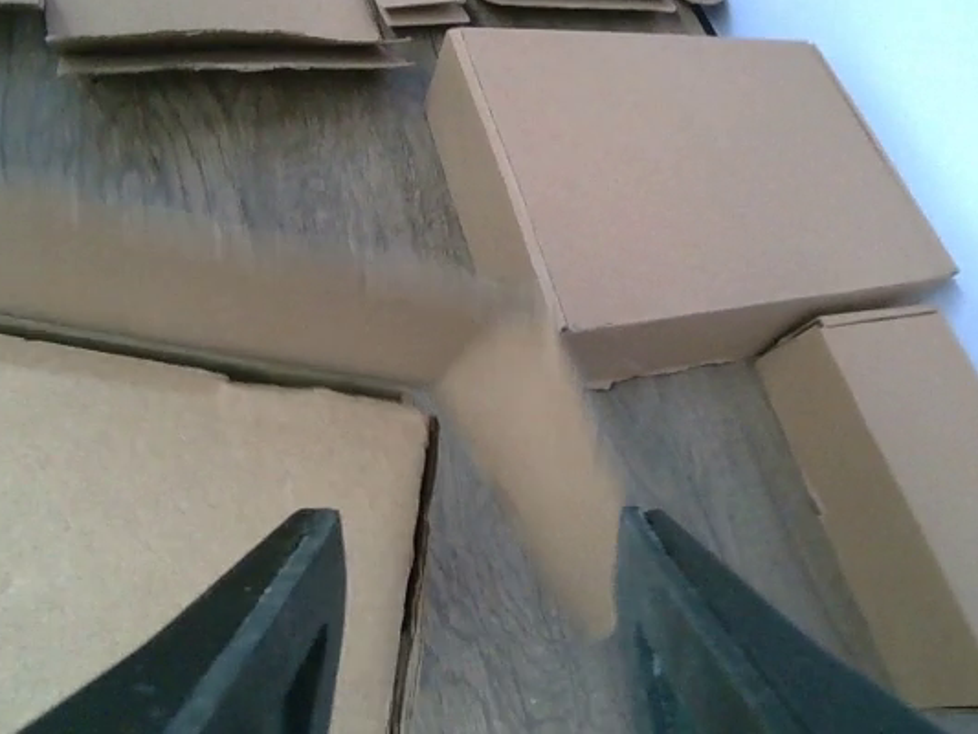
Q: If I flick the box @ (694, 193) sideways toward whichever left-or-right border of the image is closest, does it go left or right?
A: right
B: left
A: A
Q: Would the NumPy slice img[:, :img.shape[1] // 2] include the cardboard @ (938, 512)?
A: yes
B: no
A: B
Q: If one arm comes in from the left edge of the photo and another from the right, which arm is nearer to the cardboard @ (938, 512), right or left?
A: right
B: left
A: A
